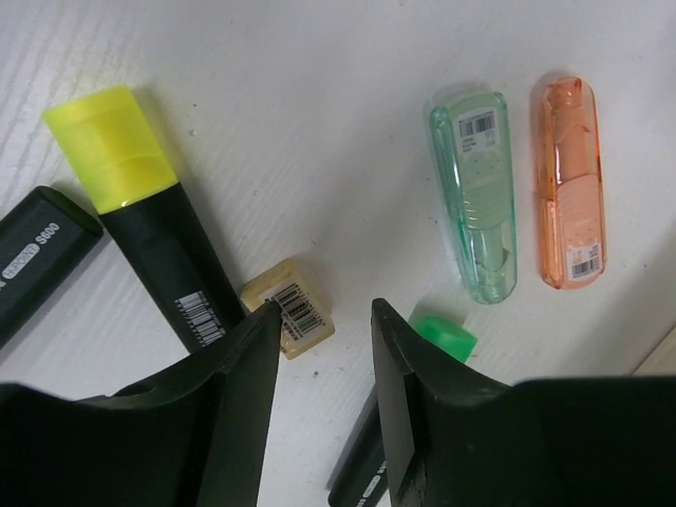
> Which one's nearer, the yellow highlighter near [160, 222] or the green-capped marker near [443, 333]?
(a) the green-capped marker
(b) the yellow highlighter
b
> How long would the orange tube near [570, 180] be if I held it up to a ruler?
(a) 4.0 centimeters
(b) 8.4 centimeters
b
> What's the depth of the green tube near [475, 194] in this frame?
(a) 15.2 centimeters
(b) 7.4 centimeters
a
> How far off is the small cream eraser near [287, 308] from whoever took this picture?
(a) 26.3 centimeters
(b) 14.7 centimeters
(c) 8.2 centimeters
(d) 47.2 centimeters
b
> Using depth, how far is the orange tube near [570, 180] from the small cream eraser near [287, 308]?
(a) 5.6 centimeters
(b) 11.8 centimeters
b
